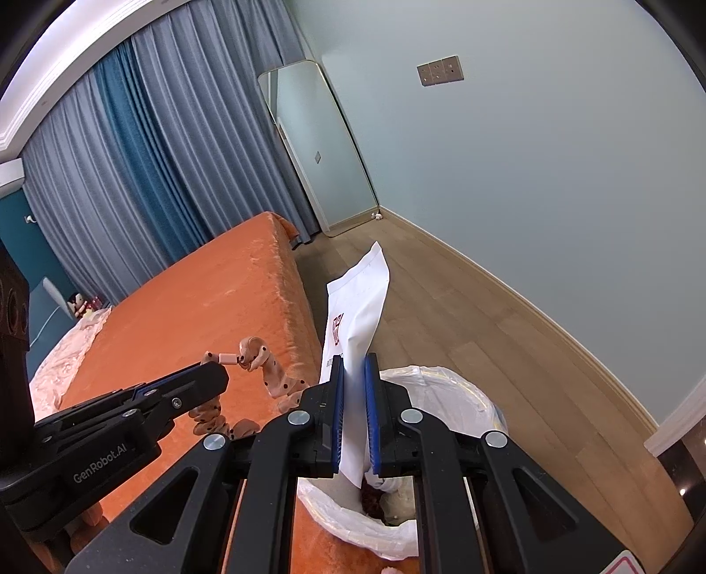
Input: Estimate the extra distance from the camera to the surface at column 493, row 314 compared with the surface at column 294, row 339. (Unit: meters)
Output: 0.41 m.
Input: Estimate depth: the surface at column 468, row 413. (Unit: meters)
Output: 0.31 m.
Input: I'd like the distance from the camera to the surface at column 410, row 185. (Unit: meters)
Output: 1.41 m.
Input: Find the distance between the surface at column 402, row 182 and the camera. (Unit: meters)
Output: 1.49 m.
